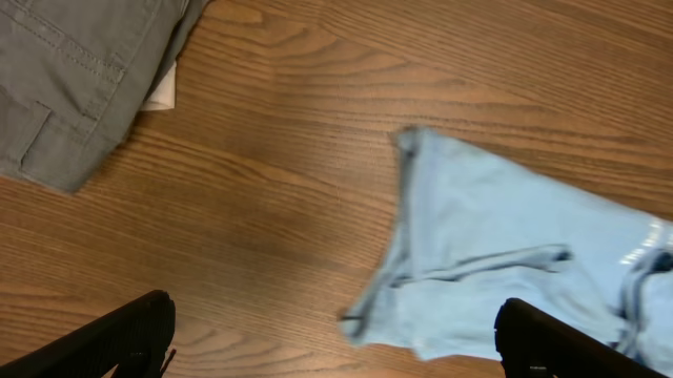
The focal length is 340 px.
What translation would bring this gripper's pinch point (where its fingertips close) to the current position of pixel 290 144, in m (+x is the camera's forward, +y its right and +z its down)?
(0.206, -0.041, -0.074)

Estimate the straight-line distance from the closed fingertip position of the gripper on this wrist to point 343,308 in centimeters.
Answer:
23.9

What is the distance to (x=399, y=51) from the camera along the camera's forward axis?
300 mm

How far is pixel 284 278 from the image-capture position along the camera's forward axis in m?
0.314

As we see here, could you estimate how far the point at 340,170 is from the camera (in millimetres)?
307

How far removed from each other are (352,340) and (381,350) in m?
0.030

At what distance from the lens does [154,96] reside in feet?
0.921

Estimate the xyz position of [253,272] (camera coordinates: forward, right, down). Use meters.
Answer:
(0.311, -0.077, 0.075)

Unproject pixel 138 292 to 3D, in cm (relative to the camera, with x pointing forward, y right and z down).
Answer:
(30.5, -18.0, 9.2)

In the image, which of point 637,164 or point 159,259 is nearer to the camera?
point 159,259

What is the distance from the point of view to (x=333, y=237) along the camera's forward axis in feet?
1.027

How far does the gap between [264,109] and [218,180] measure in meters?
0.074

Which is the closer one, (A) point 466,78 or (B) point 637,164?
(A) point 466,78

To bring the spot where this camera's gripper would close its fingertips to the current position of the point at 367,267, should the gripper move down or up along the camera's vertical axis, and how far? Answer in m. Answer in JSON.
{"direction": "down", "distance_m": 0.038}

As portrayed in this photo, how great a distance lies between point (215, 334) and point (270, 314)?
55mm

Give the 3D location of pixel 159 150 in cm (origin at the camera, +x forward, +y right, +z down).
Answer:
(29.3, -15.4, -3.4)

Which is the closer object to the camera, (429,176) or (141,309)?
(141,309)

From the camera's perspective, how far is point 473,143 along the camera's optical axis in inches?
12.36

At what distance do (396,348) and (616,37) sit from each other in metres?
0.357

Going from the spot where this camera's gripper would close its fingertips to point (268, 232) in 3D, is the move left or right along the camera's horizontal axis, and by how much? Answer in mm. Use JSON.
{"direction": "left", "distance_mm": 61}

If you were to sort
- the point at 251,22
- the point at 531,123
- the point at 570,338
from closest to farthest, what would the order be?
1. the point at 570,338
2. the point at 251,22
3. the point at 531,123

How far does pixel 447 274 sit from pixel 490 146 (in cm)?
12.5

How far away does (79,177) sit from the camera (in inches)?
9.28

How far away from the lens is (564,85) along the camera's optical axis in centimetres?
31.4

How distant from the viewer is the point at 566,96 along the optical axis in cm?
31.5

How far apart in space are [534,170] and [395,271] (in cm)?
16.2

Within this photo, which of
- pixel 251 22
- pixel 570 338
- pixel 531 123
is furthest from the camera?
pixel 531 123
